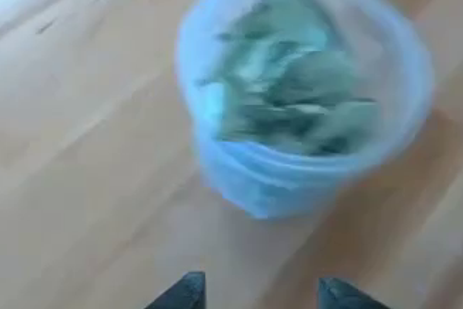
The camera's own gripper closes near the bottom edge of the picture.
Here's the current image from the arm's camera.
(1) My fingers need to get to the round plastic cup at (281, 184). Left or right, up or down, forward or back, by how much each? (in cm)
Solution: right: 1.3, then up: 0.4, then forward: 8.9
